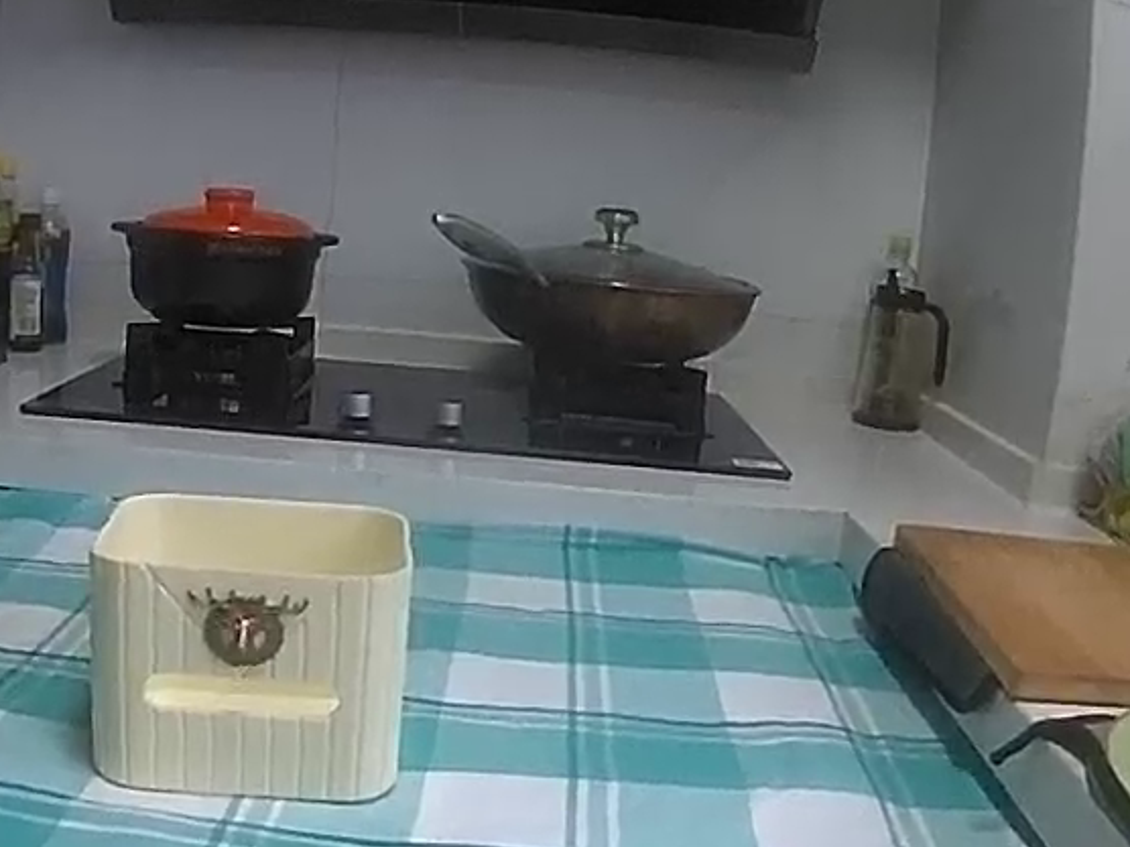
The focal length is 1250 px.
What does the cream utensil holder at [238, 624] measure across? 15.5 cm.
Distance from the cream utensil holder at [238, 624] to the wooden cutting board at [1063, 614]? 51.7 cm.
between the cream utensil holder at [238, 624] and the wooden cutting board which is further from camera The wooden cutting board.
